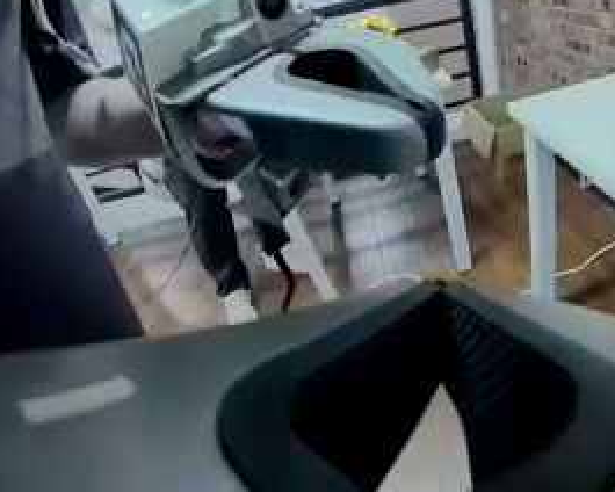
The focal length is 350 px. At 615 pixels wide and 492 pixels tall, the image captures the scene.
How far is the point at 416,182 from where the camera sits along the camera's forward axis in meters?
1.771

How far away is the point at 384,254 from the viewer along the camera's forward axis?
1.488 m

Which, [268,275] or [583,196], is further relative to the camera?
[268,275]

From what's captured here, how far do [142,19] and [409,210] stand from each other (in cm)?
158.6

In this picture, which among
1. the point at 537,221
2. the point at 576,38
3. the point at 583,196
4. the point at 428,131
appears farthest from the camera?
the point at 583,196

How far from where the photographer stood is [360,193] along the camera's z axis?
187.7 centimetres

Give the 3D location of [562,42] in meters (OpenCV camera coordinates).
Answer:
(1.028, -0.797, 1.005)

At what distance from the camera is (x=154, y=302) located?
1803mm

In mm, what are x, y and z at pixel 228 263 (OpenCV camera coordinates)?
(-276, 65, 1348)

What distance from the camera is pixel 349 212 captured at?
1.789 m

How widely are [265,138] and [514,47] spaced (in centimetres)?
198.4

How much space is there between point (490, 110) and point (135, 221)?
7.487 ft

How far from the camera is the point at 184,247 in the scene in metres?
2.074

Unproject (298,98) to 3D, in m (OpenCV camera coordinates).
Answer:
(-0.006, -0.053, 0.125)

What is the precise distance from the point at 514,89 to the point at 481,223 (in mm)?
965

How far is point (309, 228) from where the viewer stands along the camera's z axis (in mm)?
1812

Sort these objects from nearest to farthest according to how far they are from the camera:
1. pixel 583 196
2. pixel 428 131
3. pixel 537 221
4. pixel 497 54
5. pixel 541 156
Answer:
pixel 428 131 → pixel 541 156 → pixel 537 221 → pixel 583 196 → pixel 497 54

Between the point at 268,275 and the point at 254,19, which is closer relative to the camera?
the point at 254,19

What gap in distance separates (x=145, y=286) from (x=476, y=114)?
6.168 feet

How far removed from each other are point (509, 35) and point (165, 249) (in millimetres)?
2291

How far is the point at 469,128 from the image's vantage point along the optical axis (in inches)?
62.84

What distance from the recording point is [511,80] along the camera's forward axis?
1615mm

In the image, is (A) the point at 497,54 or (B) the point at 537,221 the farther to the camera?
(A) the point at 497,54
